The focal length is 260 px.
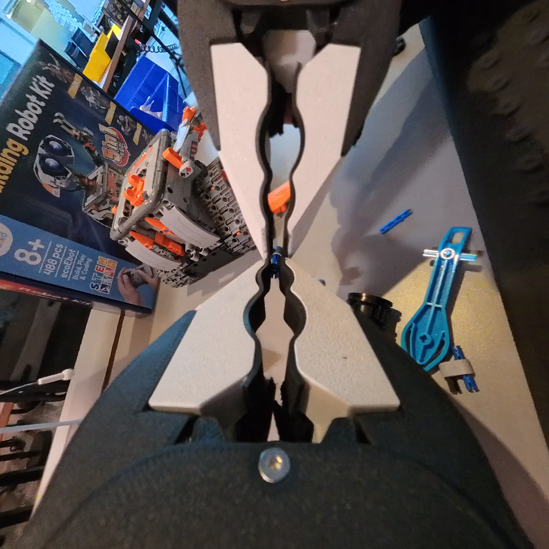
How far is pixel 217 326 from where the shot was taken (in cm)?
8.6

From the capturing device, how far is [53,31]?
15.661 ft

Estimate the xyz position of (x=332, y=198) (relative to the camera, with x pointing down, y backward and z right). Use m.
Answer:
(-0.071, -0.250, 0.056)

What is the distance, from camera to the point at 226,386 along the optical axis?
0.216 ft

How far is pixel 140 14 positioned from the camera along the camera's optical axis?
237.7 centimetres

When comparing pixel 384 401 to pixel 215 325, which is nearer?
pixel 384 401

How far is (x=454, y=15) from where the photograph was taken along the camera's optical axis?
0.687ft

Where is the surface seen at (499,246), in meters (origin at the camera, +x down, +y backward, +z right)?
(-0.015, -0.145, 0.128)

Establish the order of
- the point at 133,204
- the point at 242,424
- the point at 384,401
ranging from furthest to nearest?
the point at 133,204
the point at 242,424
the point at 384,401

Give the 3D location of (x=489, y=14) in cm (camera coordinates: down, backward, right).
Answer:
(-18.2, -19.0, 15.2)

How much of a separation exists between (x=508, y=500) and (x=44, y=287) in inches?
16.72

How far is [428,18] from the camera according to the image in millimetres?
232

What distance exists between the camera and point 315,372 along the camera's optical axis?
0.229 ft

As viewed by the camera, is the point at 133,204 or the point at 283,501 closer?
the point at 283,501

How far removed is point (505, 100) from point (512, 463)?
206mm

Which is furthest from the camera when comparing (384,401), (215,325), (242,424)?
(242,424)

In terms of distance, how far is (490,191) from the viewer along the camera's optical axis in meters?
0.155

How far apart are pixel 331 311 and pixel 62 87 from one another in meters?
0.486

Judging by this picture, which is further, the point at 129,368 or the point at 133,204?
the point at 133,204

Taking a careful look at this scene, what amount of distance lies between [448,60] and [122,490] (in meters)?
0.300

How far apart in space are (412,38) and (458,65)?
9.5 centimetres

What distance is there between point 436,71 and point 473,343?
0.217 metres

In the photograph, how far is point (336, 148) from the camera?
125mm
